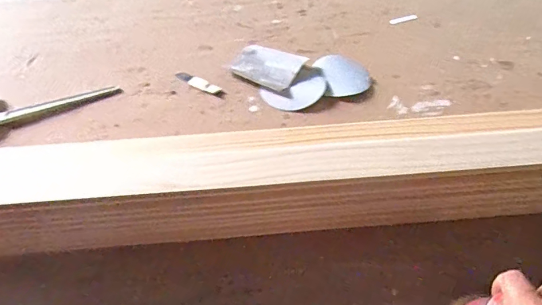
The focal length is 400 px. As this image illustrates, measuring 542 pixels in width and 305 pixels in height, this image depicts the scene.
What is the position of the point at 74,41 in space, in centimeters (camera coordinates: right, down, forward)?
(-41.9, -23.7, 86.3)

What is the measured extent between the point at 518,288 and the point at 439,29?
667 mm

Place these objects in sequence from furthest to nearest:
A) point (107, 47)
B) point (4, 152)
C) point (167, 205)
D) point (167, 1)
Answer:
point (167, 1)
point (107, 47)
point (4, 152)
point (167, 205)

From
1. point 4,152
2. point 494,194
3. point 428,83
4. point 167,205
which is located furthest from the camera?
point 428,83

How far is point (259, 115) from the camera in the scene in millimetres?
708

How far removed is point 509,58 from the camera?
0.83m

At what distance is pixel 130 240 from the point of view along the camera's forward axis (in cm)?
50.6

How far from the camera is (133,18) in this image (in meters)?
0.93

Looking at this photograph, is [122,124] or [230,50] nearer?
[122,124]

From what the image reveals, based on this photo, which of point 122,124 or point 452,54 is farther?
point 452,54

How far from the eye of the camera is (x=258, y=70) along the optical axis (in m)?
0.77

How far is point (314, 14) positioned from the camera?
37.10 inches

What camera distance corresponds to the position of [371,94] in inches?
29.11

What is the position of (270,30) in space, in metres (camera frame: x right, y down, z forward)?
(-0.002, -0.268, 0.883)

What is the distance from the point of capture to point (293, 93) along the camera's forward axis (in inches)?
29.04

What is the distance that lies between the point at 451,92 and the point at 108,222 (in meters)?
0.61

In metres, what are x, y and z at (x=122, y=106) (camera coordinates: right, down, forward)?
(-0.264, -0.081, 0.720)

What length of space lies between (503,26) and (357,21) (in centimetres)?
32.7

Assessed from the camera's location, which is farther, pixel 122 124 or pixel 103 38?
pixel 103 38

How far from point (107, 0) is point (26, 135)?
46.2 cm

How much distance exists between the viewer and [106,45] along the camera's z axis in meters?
0.86

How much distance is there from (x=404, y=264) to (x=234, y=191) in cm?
35.5

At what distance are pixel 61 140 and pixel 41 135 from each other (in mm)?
35
